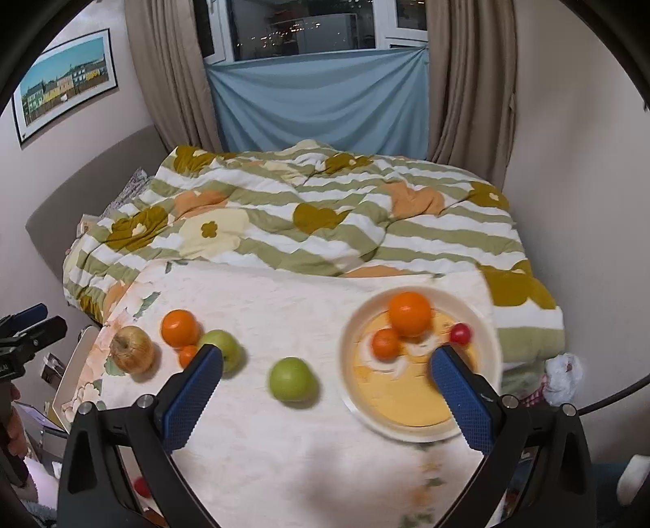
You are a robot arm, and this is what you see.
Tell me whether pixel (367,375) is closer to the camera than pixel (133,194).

Yes.

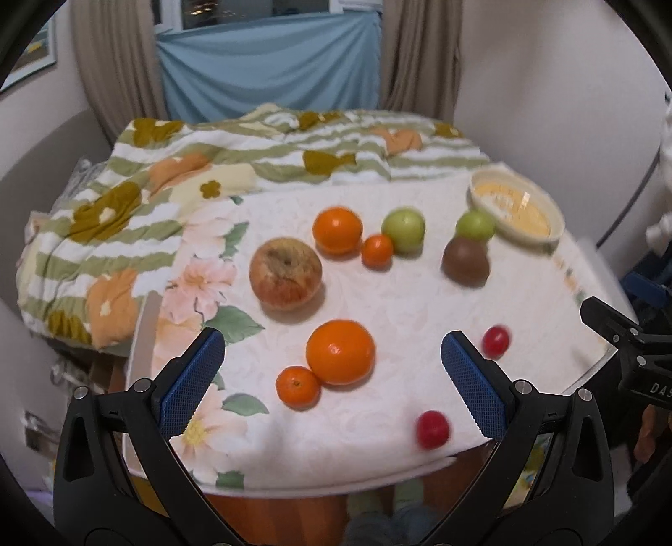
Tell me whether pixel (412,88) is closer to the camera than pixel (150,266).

No.

